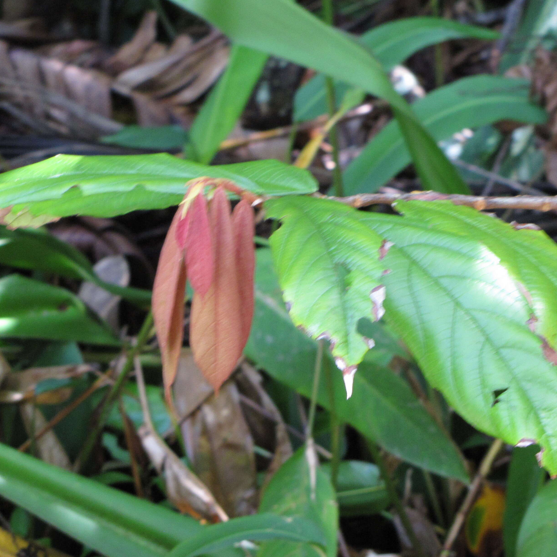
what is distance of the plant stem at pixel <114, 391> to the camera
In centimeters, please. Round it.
43cm or so.
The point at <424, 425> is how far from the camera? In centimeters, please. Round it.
39cm, roughly.
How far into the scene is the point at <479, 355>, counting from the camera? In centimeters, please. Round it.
The point at <479, 355> sits about 21cm away.
